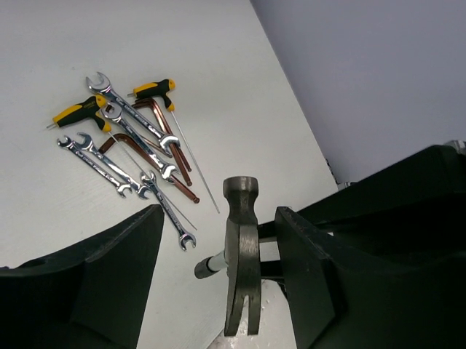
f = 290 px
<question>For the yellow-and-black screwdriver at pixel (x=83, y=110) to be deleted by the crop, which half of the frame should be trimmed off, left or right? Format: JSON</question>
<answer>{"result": "left"}</answer>
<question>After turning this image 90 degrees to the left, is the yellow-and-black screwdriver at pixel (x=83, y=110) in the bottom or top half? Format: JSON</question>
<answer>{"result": "bottom"}</answer>
